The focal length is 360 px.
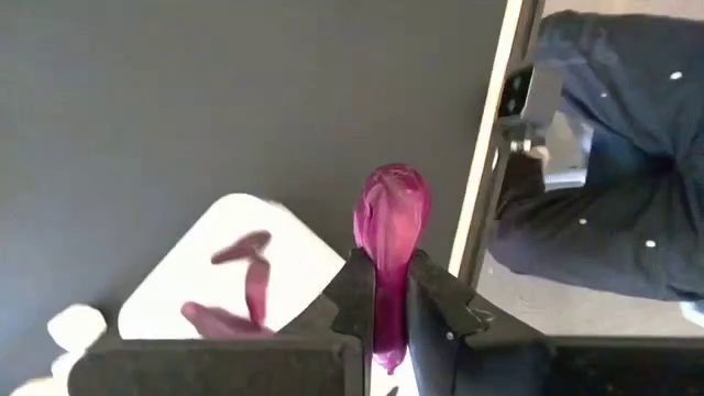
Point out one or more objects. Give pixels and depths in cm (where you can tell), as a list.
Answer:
- small purple eggplant (392, 209): 11.2 cm
- white basket (220, 230)

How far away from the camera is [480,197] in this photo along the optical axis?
12.63 inches

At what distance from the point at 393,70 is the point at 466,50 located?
0.069 m

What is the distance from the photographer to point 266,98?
0.312 meters

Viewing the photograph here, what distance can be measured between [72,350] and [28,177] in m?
0.156

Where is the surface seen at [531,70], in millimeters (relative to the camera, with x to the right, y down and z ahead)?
(134, -99, 268)

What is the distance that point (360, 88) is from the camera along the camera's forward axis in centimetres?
31.6

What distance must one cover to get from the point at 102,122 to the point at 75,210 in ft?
0.268

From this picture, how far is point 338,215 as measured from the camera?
324 millimetres

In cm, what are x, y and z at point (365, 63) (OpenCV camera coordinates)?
(0.9, -12.2, 31.4)

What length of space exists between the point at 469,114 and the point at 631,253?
0.293 m

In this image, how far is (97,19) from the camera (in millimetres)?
298

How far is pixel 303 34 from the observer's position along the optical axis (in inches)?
12.18

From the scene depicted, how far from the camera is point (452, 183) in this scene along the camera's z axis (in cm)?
32.6

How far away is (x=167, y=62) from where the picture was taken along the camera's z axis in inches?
12.00
